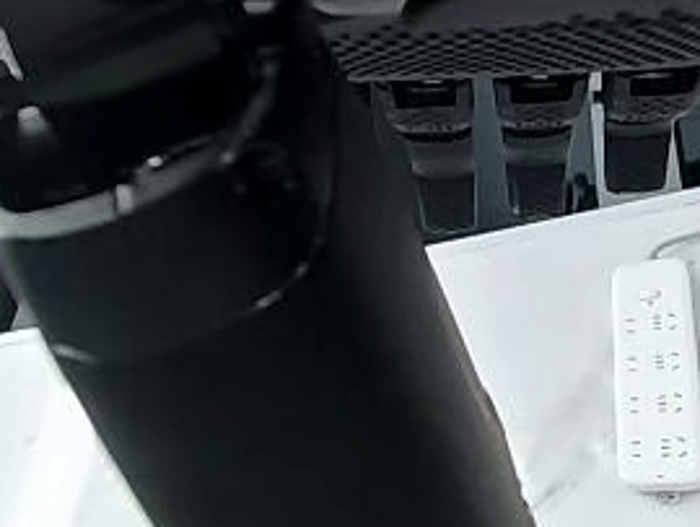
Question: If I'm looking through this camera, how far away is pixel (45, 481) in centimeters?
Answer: Pixel (45, 481) lies at roughly 91.2 cm from the camera.

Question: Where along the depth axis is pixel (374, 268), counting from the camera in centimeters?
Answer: The image puts pixel (374, 268) at a depth of 6.4 cm.

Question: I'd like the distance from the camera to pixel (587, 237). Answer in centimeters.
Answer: Pixel (587, 237) is at a depth of 78.4 cm.

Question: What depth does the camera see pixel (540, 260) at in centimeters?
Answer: The estimated depth of pixel (540, 260) from the camera is 80.0 cm.

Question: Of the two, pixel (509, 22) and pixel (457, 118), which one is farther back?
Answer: Ranking pixel (509, 22) and pixel (457, 118) by depth, the farther comes out as pixel (457, 118).

